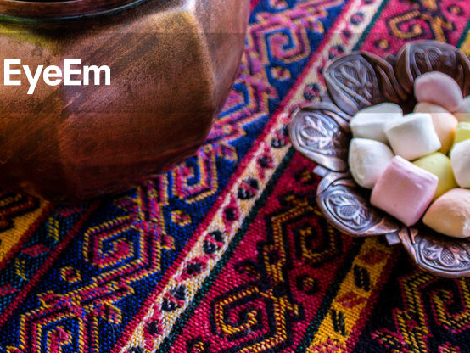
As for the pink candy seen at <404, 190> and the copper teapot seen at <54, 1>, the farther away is the pink candy.
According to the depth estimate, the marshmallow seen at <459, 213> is 31.2 cm from the camera.
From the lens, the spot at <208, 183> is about 36.7 cm away.
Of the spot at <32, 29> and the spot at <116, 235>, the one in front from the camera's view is the spot at <32, 29>.
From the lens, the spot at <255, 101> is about 39.9 cm away.
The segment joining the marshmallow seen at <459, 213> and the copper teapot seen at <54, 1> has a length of 15.7 cm.
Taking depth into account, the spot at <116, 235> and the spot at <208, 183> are 4.4 cm apart.
